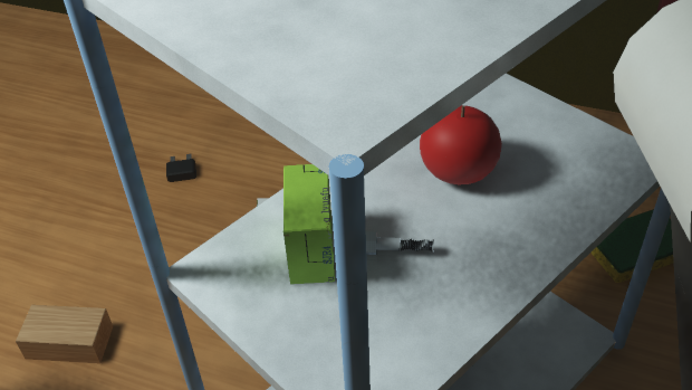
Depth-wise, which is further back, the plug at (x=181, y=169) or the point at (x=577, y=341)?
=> plug at (x=181, y=169)
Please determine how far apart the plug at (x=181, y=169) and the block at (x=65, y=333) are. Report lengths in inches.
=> 11.1
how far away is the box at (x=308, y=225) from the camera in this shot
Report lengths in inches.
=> 22.0
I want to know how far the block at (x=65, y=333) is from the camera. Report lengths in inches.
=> 33.4
